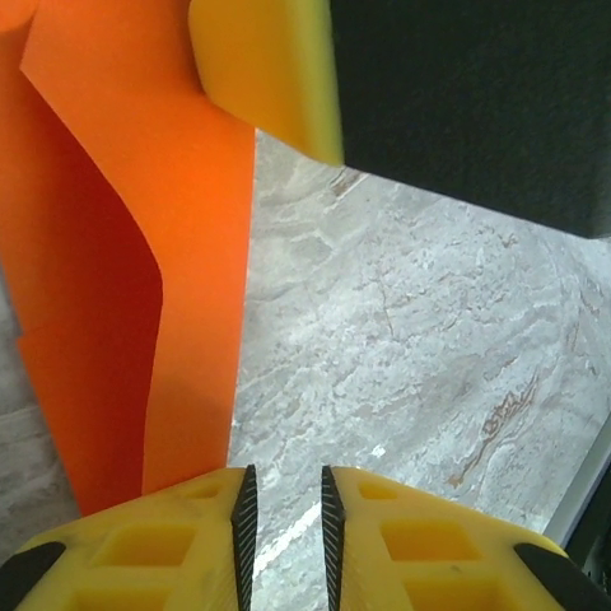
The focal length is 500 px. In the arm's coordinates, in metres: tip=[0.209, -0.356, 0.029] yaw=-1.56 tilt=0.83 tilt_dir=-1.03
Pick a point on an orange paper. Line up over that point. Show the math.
Orange paper: pixel (115, 185)
Going straight down, the gripper lands at: (231, 467)
Gap right in the image ≈ -0.026 m
Gap up in the image ≈ 0.055 m
Image right, in the arm's axes = (cos(yaw), sin(yaw)) = (cos(-1.56), sin(-1.56)) = (0.011, -1.000)
Image up, in the arm's axes = (-sin(yaw), cos(yaw)) = (1.000, 0.011)
Move = gap right × image right + gap up × image up = -0.026 × (0.011, -1.000) + 0.055 × (1.000, 0.011) = (0.055, 0.027) m
Goal = tip + move = (0.209, -0.356) + (0.055, 0.027) = (0.264, -0.329) m
Distance to move = √(0.055² + 0.027²) = 0.061 m
Lined up to begin with (within 0.02 m)? 0.061 ≥ 0.02, so no
